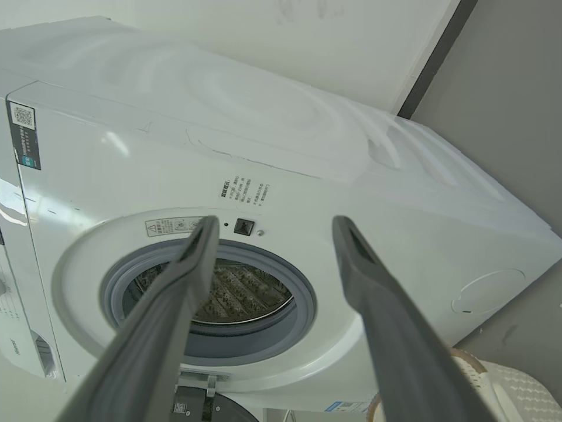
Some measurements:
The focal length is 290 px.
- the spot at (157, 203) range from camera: 12in
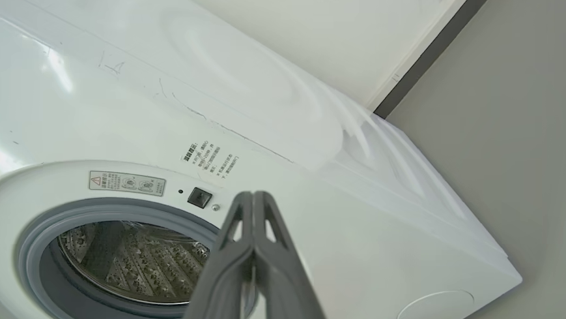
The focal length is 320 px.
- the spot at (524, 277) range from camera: 19in
